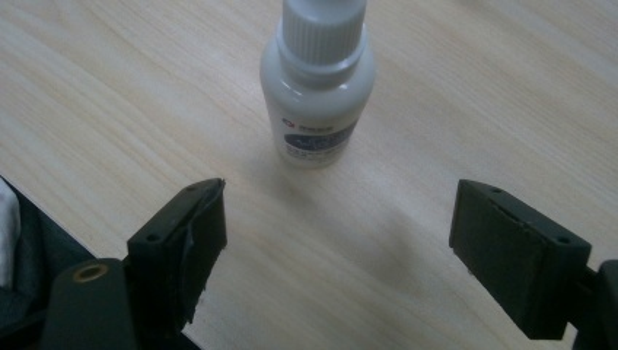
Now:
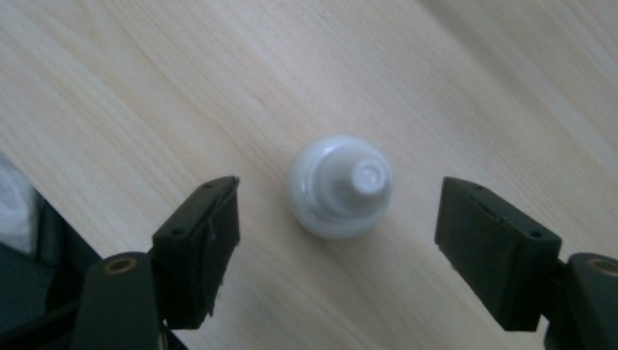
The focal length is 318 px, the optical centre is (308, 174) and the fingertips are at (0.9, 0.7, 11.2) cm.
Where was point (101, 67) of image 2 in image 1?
[69, 48]
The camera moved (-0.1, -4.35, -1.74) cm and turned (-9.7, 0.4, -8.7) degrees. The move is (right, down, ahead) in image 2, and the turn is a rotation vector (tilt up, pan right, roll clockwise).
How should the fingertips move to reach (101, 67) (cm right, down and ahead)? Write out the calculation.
Match in image 1: (69, 48)
Lens distortion: small
Corrected for the turn = (69, 48) rotated by (9.7, -0.4, 8.7) degrees = (70, -61)
Shift in y = -61 - 67 = -128 px
Pixels from centre = -61 - 174 = -235 px
Depth = (focal length * move down - pixels from centre * move ahead) / shift = (318 * (-4.35) - (-235) * (-1.74)) / (-128) = (-1383.3 - 408.9) / (-128) = -1792.2 / (-128) = 14.0 cm
Right of the camera = (x - centre x) * depth / focal length = (101 - 308) * 14.0 / 318 = -9.1 cm
Down from the camera = (y - centre y) * depth / focal length = (67 - 174) * 14.0 / 318 = -4.7 cm
From the fingertips = (right, down, depth) - fingertips = (-9.1, -4.7, 14.0) - (0.9, 0.7, 11.2) = (-10.0, -5.4, 2.8) cm
Between the fingers? no
